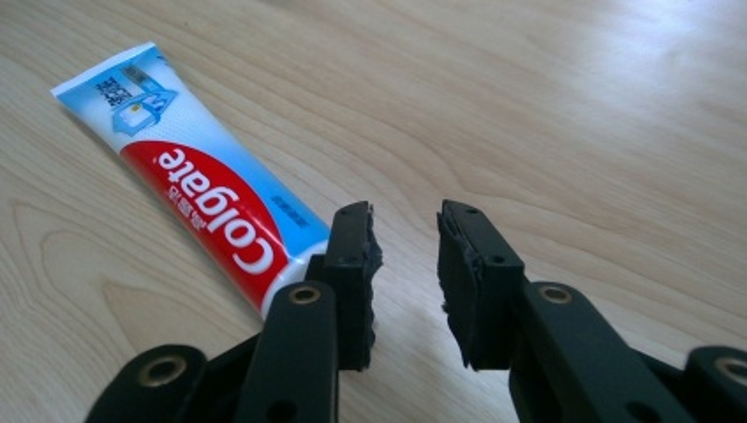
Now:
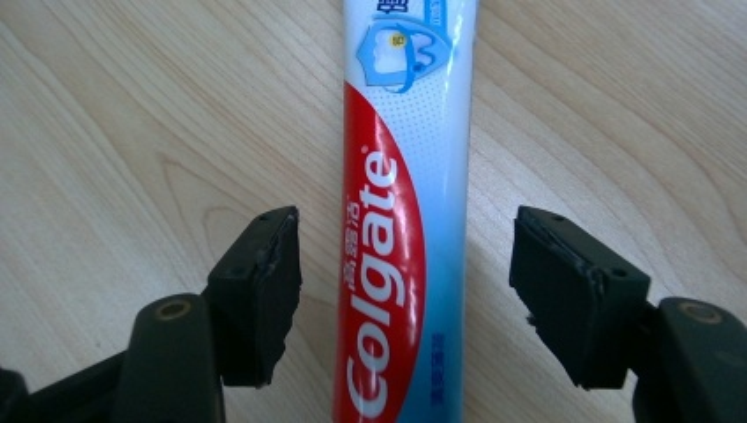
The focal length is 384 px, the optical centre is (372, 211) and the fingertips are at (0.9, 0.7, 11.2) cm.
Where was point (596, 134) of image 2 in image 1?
[351, 135]
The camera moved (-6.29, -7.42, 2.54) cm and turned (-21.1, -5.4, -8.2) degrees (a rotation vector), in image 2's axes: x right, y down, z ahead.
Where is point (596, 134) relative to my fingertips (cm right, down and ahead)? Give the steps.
In image 1: (351, 135)
Lens distortion: small
Without the rotation = (351, 135) rotated by (21.1, 5.4, 8.2) degrees = (411, -31)
Parallax in x = 411 - 596 = -185 px
Pixels from centre = 411 - 372 = 39 px
Depth = (focal length · move right - pixels from centre · move ahead) / parallax = (384 · (-6.29) - 39 · 2.54) / (-185) = (-2415.36 - 99.06) / (-185) = -2514.42 / (-185) = 13.6 cm
Right of the camera = (x - centre x) · depth / focal length = (596 - 372) · 13.6 / 384 = 7.9 cm
Down from the camera = (y - centre y) · depth / focal length = (134 - 211) · 13.6 / 384 = -2.7 cm
Offset = (right, down, depth) - fingertips = (7.9, -2.7, 13.6) - (0.9, 0.7, 11.2) = (7.0, -3.4, 2.4) cm
Would closing now pinch that exact spot? no
